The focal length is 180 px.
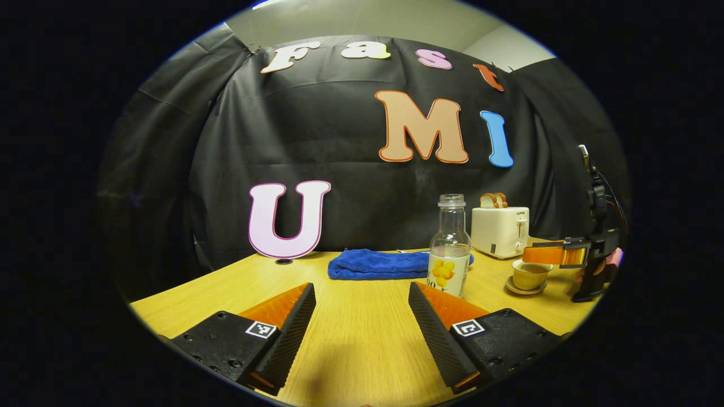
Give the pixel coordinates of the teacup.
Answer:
(529, 275)

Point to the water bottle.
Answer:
(448,254)

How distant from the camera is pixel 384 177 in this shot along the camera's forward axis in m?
0.654

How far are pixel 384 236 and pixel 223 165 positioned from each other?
74.1cm

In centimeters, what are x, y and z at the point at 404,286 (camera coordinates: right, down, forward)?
(8.5, 18.9, 33.7)

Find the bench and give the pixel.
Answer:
[362,350]

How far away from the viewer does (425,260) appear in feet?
1.380

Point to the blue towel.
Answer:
(384, 263)

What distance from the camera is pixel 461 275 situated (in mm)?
208

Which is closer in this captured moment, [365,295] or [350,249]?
[365,295]

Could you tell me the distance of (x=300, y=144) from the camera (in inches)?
25.48

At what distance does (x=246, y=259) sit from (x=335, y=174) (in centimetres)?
46.6

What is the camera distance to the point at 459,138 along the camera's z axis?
63.6 centimetres

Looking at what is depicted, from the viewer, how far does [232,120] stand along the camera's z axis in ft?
1.918

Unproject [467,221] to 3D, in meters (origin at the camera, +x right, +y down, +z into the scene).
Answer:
(0.443, 0.073, 0.679)

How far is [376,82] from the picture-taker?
60.7 centimetres

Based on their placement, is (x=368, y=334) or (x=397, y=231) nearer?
(x=368, y=334)

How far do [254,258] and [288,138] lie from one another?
0.533 m

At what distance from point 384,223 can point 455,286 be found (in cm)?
47.7

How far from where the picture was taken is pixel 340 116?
0.624 meters
